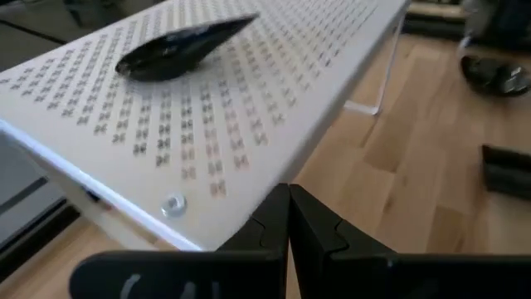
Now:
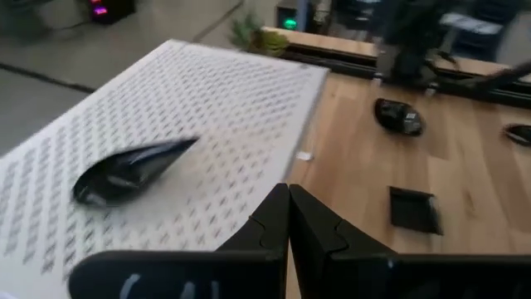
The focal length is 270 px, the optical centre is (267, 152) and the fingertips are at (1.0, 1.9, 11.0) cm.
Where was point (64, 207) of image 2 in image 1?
[109, 79]
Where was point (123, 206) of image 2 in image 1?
[163, 82]
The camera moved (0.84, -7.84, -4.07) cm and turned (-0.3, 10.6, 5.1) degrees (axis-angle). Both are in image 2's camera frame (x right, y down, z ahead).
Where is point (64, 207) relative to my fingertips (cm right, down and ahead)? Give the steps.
Match in image 1: (109, 79)
Lens distortion: small
Without the rotation = (109, 79) rotated by (0.3, -10.6, -5.1) degrees = (25, 86)
Parallax in y = 86 - 207 = -121 px
Pixels from centre = 86 - 152 = -66 px
Depth = (focal length * move down - pixels from centre * move ahead) / parallax = (270 * (-7.84) - (-66) * (-4.07)) / (-121) = (-2116.8 - 268.62) / (-121) = -2385.42 / (-121) = 19.7 cm
Right of the camera ≈ -15.0 cm
Down from the camera ≈ 4.1 cm
From the fingertips = (right, down, depth) - fingertips = (-15.0, 4.1, 19.7) - (1.0, 1.9, 11.0) = (-16.0, 2.2, 8.7) cm
Between the fingers? no
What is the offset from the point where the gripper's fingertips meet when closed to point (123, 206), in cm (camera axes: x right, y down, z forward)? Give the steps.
Match in image 1: (163, 82)
Lens distortion: small
Without the rotation = (163, 82) rotated by (0.3, -10.6, -5.1) degrees = (94, 86)
Parallax in y = 86 - 206 = -120 px
Pixels from centre = 86 - 152 = -66 px
Depth = (focal length * move down - pixels from centre * move ahead) / parallax = (270 * (-7.84) - (-66) * (-4.07)) / (-120) = (-2116.8 - 268.62) / (-120) = -2385.42 / (-120) = 19.9 cm
Right of the camera = (x - centre x) * depth / focal length = (123 - 267) * 19.9 / 270 = -10.6 cm
Down from the camera = (y - centre y) * depth / focal length = (206 - 152) * 19.9 / 270 = 4.0 cm
From the fingertips = (right, down, depth) - fingertips = (-10.6, 4.0, 19.9) - (1.0, 1.9, 11.0) = (-11.6, 2.1, 8.9) cm
Between the fingers? no
